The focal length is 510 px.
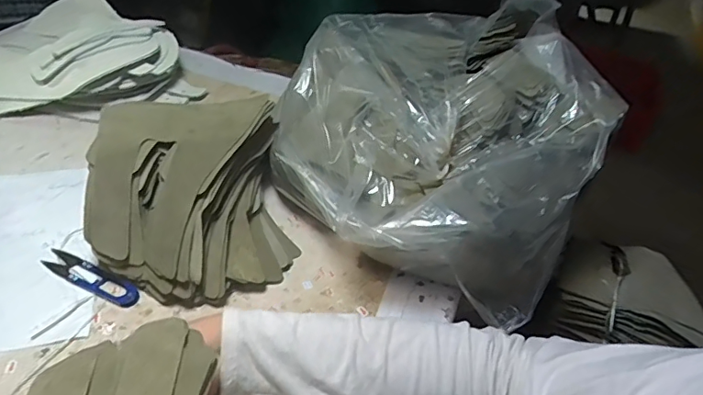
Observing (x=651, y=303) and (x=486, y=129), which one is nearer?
(x=486, y=129)

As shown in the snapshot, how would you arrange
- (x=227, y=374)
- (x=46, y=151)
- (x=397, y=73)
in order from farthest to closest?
1. (x=46, y=151)
2. (x=397, y=73)
3. (x=227, y=374)

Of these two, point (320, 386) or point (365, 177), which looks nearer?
point (320, 386)

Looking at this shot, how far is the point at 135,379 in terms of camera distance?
0.946 feet

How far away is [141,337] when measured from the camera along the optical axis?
30.4cm

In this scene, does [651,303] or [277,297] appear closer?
[277,297]

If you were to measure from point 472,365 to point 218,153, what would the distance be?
27.4cm

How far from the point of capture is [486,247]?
1.344ft

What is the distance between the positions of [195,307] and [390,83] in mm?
272

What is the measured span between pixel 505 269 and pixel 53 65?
54.0cm

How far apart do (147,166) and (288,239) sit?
0.485 feet

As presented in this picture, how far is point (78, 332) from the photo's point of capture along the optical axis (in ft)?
1.396

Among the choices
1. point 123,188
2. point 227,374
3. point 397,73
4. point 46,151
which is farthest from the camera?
point 46,151

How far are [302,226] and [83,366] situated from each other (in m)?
0.237

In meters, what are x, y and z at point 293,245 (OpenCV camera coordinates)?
(-0.057, 0.048, 0.503)

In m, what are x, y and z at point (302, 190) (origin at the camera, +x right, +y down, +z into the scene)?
(-0.045, -0.006, 0.467)

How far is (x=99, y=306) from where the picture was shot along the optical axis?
0.445m

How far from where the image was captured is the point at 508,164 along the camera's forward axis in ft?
1.451

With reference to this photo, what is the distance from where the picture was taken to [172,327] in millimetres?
315

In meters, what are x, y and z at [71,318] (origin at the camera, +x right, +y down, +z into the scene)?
(-0.238, 0.103, 0.434)

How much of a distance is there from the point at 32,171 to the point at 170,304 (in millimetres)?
243

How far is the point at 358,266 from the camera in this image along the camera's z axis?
19.33 inches

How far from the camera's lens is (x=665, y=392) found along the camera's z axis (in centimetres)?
25.9
